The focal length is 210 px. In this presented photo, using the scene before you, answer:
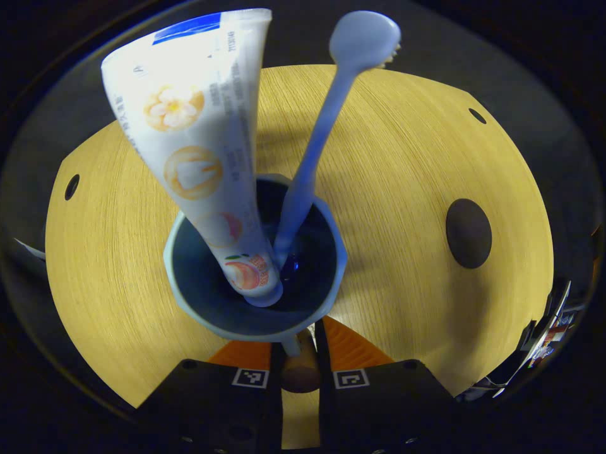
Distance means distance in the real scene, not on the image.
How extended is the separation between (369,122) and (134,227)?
0.306 meters

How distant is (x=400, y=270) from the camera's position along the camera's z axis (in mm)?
182

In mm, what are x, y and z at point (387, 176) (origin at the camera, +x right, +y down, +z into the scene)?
(90, -61, 195)

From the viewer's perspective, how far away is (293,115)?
0.191m

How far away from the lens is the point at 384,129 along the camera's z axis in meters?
0.201

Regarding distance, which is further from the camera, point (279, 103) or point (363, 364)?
point (279, 103)

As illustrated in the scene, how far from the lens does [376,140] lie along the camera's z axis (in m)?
0.199

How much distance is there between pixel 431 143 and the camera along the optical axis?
0.668ft

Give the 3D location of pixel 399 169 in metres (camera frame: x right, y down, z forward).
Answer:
(0.107, -0.072, 0.197)

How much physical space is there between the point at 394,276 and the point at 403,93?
0.292 metres

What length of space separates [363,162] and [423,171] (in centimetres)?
7.8

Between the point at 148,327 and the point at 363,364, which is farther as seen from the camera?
the point at 148,327

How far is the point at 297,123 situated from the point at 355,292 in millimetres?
204

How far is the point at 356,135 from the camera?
0.197 m

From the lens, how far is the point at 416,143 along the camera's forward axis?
203 mm

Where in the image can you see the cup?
(220,296)

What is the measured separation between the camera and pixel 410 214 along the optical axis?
19.1 centimetres
